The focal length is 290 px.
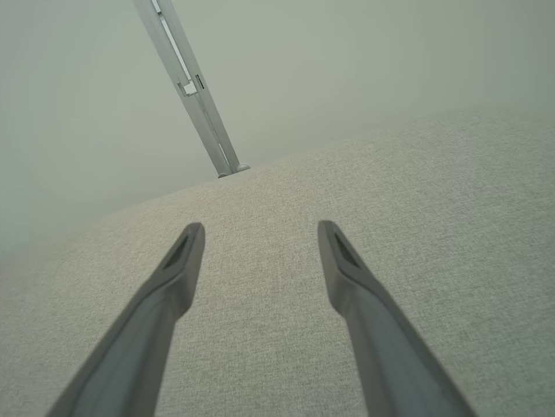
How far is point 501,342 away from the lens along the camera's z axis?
179 mm

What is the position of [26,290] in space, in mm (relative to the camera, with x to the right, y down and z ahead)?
(-368, 121, 378)

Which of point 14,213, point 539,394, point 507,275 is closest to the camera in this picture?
point 539,394

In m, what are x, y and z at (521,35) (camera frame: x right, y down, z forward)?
(0.553, -0.392, 0.666)

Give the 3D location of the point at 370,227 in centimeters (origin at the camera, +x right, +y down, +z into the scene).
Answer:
(8.8, 1.8, 28.0)

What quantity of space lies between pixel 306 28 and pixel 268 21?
8.6 cm

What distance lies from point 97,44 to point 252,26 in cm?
36.6

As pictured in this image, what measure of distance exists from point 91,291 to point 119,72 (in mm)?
566

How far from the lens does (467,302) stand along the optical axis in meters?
0.20

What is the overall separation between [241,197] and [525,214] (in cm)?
29.7

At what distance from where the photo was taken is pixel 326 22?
636mm

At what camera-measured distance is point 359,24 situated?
64.1cm

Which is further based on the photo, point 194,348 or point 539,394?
point 194,348

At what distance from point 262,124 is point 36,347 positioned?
65.0cm

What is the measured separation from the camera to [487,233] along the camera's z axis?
24.2cm

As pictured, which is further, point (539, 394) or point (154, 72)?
point (154, 72)

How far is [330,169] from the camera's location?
393 millimetres

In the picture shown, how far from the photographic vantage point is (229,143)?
0.79 m

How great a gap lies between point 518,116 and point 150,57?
2.312 feet

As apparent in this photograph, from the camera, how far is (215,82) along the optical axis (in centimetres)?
69.7

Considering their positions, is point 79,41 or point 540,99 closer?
point 79,41

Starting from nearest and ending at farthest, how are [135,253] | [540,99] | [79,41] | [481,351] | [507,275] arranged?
[481,351]
[507,275]
[135,253]
[79,41]
[540,99]

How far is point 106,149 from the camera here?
760mm
